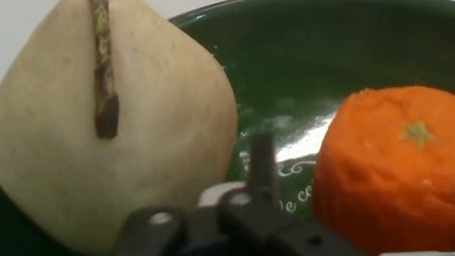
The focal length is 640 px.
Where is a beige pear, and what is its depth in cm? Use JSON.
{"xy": [109, 117], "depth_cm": 16.9}
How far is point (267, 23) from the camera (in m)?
0.29
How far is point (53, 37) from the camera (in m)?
0.18
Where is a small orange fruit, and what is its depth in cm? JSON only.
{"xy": [405, 175], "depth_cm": 17.2}
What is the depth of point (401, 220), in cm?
16.9
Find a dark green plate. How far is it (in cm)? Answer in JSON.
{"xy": [363, 36], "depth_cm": 28.3}
